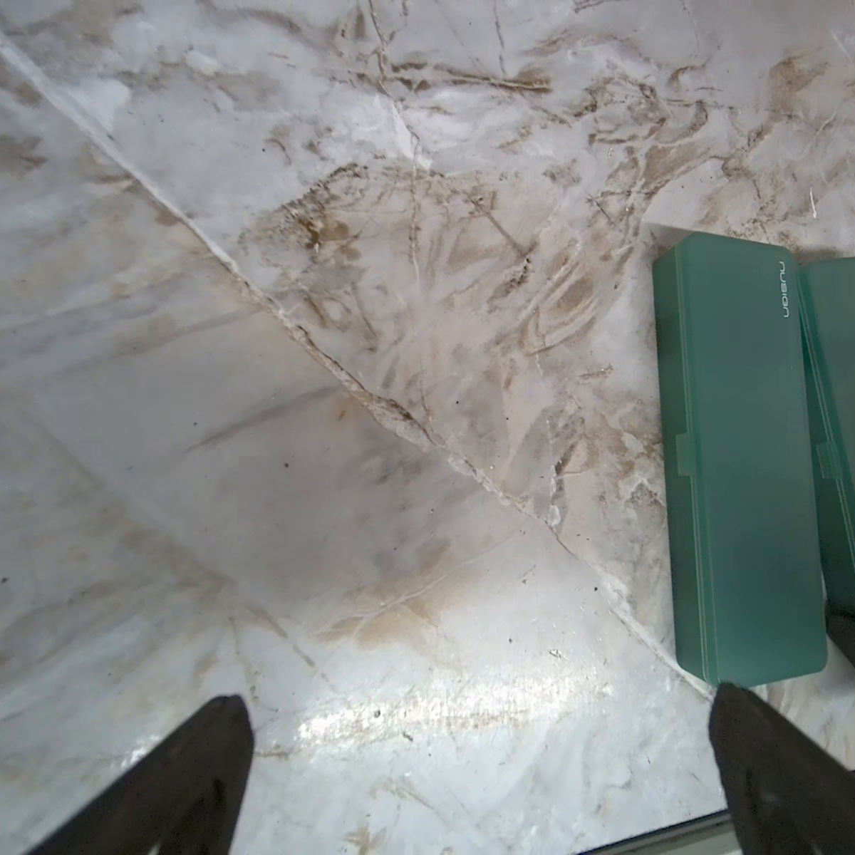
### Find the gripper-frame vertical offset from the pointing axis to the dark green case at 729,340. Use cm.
Jog 2.8 centimetres up.

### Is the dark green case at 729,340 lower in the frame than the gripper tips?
No.

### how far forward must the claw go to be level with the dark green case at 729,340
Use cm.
15.6 centimetres along the approach axis.

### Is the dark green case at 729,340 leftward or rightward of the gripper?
Looks like right.

